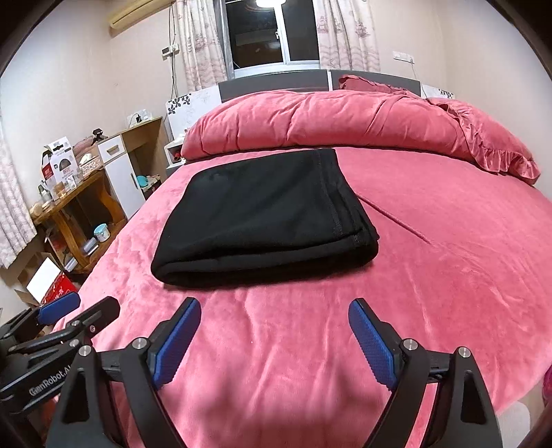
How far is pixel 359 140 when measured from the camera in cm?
62.3

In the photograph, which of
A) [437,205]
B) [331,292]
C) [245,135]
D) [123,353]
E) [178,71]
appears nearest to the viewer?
[123,353]

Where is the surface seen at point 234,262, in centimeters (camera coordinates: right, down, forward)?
(-4.7, 2.5, 24.7)

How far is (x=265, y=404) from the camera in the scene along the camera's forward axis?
15.3 cm

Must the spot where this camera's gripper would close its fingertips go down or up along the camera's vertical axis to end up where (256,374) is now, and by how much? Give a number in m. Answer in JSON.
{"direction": "down", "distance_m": 0.095}

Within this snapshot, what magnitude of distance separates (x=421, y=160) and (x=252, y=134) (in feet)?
1.871

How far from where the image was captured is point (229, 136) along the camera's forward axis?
26.65 inches

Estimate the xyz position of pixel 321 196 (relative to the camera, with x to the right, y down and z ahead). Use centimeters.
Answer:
(6.3, -6.0, 27.9)

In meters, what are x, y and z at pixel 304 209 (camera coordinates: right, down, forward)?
(0.038, -0.040, 0.267)

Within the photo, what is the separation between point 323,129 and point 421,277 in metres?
0.572

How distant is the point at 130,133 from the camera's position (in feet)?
4.520

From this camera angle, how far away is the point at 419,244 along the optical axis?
0.853 feet

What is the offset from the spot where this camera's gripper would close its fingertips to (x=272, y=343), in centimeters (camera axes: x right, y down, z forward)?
(-0.3, 7.2, 7.7)

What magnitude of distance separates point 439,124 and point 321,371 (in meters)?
0.859

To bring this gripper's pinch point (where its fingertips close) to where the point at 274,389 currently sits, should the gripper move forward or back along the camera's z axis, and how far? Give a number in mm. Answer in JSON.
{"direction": "forward", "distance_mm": 35}

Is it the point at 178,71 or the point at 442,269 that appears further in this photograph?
the point at 178,71

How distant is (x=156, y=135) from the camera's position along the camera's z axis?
1.805m

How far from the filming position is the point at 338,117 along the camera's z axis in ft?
1.939

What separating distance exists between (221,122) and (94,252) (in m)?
1.094

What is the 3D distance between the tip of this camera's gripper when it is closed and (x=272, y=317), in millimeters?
112

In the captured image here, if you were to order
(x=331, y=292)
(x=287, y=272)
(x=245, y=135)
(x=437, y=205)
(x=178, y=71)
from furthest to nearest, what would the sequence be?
(x=178, y=71), (x=245, y=135), (x=437, y=205), (x=287, y=272), (x=331, y=292)

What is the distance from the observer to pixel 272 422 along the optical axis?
0.137 meters

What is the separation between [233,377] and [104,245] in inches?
53.34

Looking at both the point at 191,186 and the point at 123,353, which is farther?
the point at 191,186

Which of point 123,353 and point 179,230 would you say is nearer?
point 123,353

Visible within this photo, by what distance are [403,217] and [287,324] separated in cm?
25.8

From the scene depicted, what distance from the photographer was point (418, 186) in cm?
38.9
